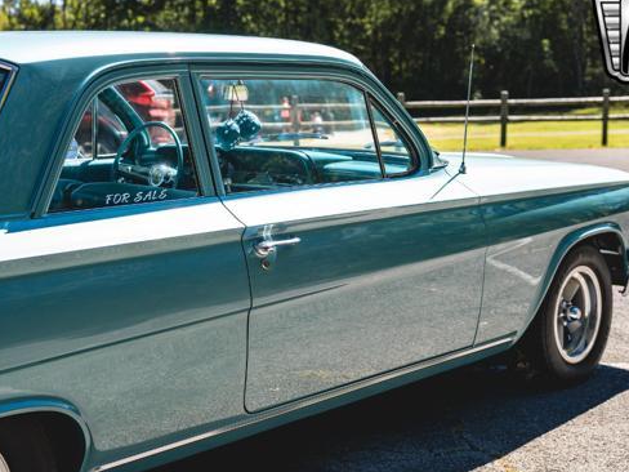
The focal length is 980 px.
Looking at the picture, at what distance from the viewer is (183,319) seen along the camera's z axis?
2.99m

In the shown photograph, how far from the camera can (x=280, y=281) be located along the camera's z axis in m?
3.26

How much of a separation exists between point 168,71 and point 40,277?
0.89 metres

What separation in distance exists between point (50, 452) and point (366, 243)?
1373 millimetres

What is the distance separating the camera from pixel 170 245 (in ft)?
9.79

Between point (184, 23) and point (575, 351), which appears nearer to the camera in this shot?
point (575, 351)

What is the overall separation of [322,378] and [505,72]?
162ft

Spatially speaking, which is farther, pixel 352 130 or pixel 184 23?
pixel 184 23

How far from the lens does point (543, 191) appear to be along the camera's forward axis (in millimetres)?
4493

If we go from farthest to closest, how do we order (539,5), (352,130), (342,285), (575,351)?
(539,5) > (575,351) > (352,130) > (342,285)

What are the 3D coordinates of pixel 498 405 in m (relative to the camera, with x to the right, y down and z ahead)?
(0.87, 0.80, 4.67)

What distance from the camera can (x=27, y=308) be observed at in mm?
2601

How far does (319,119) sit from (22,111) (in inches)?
71.4

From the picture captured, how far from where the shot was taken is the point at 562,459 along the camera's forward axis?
13.1 feet

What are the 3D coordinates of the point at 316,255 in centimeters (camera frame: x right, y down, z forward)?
(1, 7, 340)

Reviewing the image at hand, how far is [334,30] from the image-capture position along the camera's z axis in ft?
160

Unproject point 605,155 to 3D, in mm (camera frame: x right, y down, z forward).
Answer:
(5349, -1482, 18237)

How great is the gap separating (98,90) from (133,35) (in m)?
0.42

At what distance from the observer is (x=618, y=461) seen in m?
3.98

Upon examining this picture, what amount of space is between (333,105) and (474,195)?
2.31ft

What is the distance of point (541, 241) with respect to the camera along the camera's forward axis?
4450 millimetres

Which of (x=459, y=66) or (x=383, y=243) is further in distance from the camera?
(x=459, y=66)

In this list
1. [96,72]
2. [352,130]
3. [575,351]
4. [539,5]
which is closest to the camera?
[96,72]
